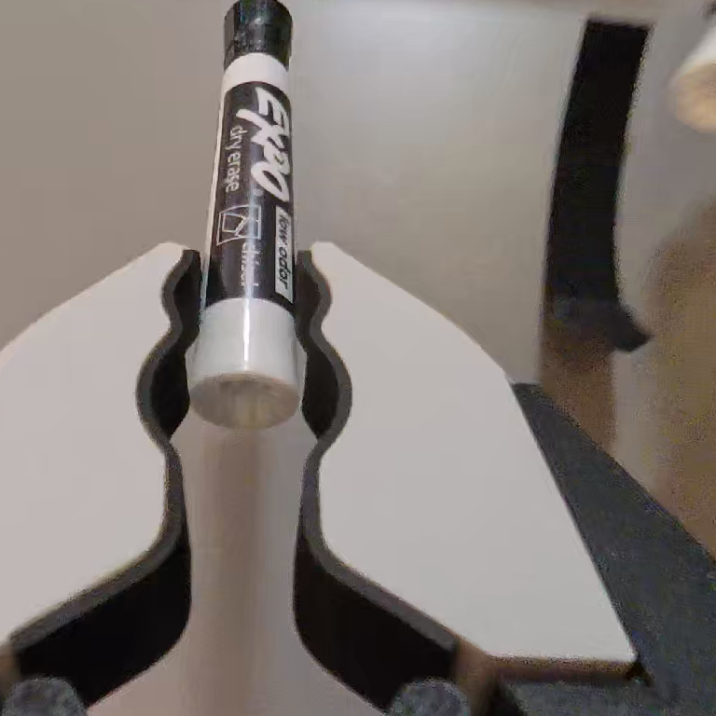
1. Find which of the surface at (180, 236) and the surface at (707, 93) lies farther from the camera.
Of the surface at (180, 236) and the surface at (707, 93), the camera is farther from the surface at (180, 236).
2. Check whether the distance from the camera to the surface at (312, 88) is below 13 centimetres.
no
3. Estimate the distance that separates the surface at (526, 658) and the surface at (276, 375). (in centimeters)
The distance of the surface at (526, 658) from the surface at (276, 375) is about 6.3 centimetres.
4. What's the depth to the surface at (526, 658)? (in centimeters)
Judging by eye, the surface at (526, 658) is 6.9 centimetres from the camera.
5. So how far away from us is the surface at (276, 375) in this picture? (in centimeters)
The distance from the camera to the surface at (276, 375) is 12.1 centimetres.
